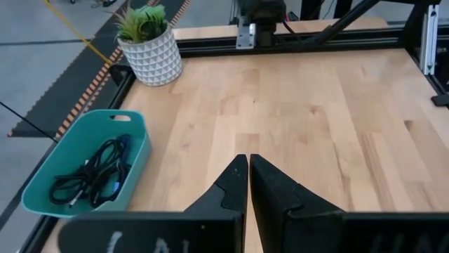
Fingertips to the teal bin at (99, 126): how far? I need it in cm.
44.3 centimetres
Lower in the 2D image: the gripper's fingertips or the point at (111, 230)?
the point at (111, 230)
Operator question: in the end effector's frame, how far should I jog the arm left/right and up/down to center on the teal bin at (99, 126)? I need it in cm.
27.0 centimetres left; 9.8 centimetres down
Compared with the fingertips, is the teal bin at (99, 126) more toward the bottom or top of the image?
top
